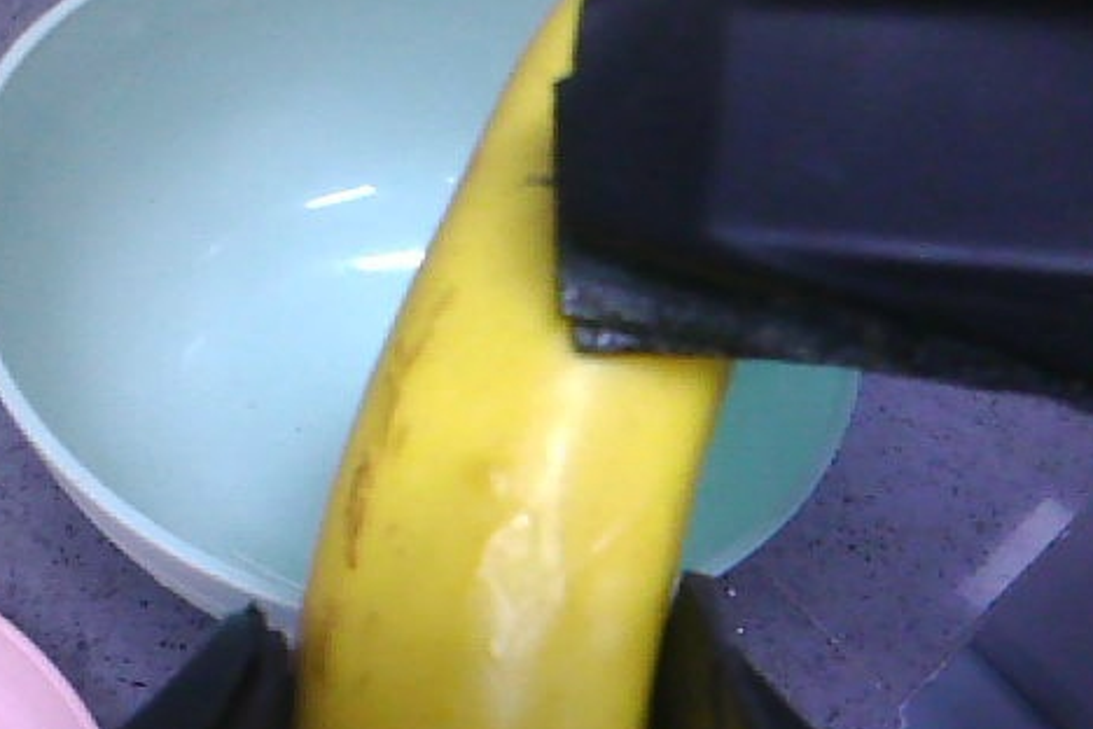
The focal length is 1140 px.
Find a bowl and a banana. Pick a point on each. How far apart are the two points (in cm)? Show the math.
Bowl: pixel (206, 164), depth: about 31.1 cm
Banana: pixel (498, 550), depth: about 10.5 cm
Gap in the image plane: about 11.6 cm
Depth gap = 31.1 - 10.5 = 20.6 cm
Straight-line distance = sqrt(gap in the image plane^2 + depth gap^2) = sqrt(11.6^2 + 20.6^2) = 23.6 cm
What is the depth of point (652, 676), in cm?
11.7
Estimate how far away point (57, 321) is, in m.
0.26
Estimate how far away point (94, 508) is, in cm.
20.1
